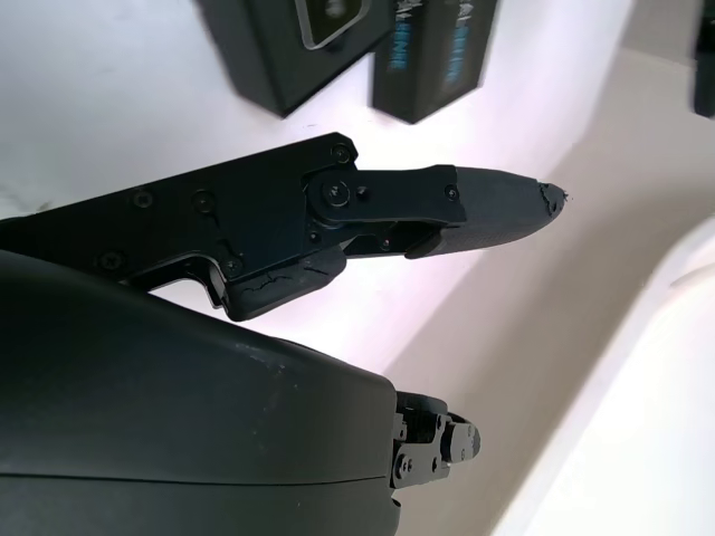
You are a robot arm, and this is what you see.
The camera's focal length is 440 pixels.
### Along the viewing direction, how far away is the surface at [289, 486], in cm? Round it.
7 centimeters

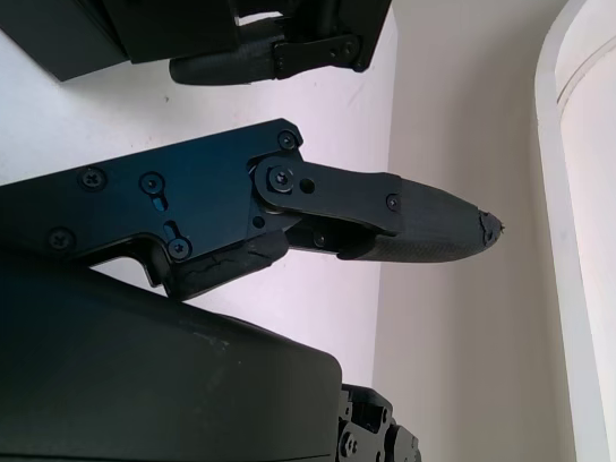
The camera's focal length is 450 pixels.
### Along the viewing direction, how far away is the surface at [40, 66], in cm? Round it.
17 centimeters

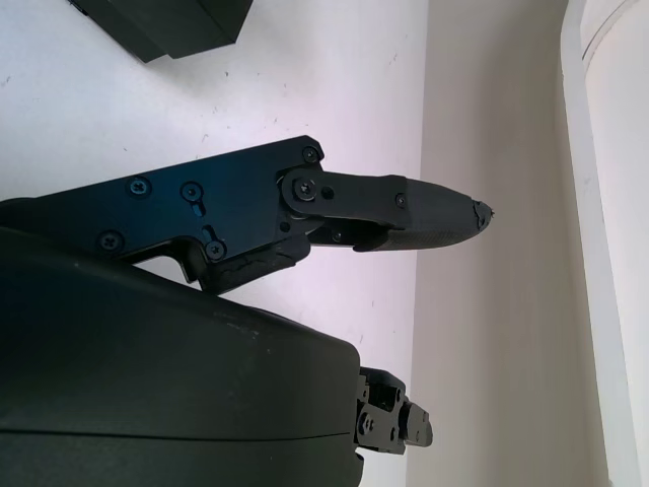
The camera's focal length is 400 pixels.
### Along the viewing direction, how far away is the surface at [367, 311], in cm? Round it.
45 centimeters

